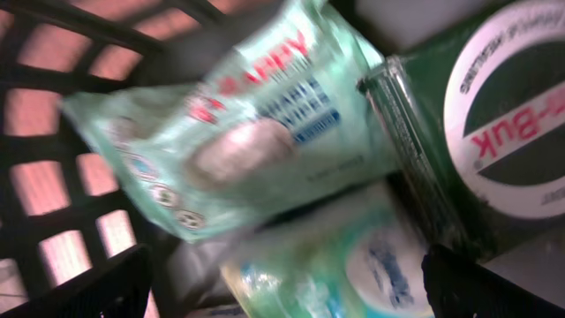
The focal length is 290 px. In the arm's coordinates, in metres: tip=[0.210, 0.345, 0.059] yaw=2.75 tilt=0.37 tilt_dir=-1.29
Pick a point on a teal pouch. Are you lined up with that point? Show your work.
Teal pouch: at (228, 148)
Where the gripper would land: (292, 239)
Offset right in the image ~ -0.022 m
Offset up in the image ~ 0.035 m
Image right, in the arm's axes = (cos(yaw), sin(yaw)) = (cos(2.75), sin(2.75)) = (-0.924, 0.382)
Image up, in the arm's axes = (-sin(yaw), cos(yaw)) = (-0.382, -0.924)
Move = offset right * image right + offset up * image up = -0.022 * (-0.924, 0.382) + 0.035 * (-0.382, -0.924) = (0.007, -0.041) m
Target = tip + move = (0.210, 0.345) + (0.007, -0.041) = (0.217, 0.304) m
Distance to move = sqrt(0.007**2 + (-0.041)**2) = 0.042 m
Lined up (within 0.02 m)? 0.042 >= 0.02, so no
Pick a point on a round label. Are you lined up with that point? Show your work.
Round label: at (505, 94)
Where the gripper would land: (292, 239)
Offset right in the image ~ 0.060 m
Offset up in the image ~ 0.055 m
Image right, in the arm's axes = (cos(yaw), sin(yaw)) = (cos(2.75), sin(2.75)) = (-0.924, 0.382)
Image up, in the arm's axes = (-sin(yaw), cos(yaw)) = (-0.382, -0.924)
Move = offset right * image right + offset up * image up = 0.060 * (-0.924, 0.382) + 0.055 * (-0.382, -0.924) = (-0.076, -0.028) m
Target = tip + move = (0.210, 0.345) + (-0.076, -0.028) = (0.134, 0.317) m
Distance to move = sqrt((-0.076)**2 + (-0.028)**2) = 0.081 m
Lined up (within 0.02 m)? 0.081 >= 0.02, so no
